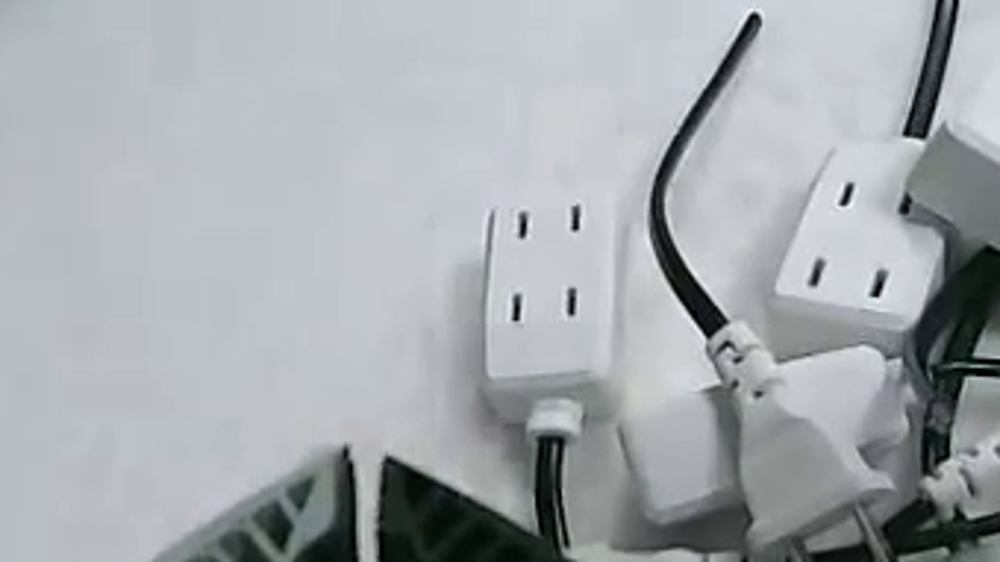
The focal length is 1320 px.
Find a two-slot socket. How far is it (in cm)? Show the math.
Pixel: (551, 304)
Edge pixels: (483, 308), (613, 308)
Span in the image = 613 − 483 = 130 px
True span ≈ 2.7 cm
Distance = focal length × true span ÷ span in the image = 1320 × 2.7 ÷ 130 = 27.4 cm
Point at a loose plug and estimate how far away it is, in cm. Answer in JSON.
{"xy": [783, 475], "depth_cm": 22.6}
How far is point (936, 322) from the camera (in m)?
0.253
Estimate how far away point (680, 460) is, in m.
0.248
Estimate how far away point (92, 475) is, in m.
0.318
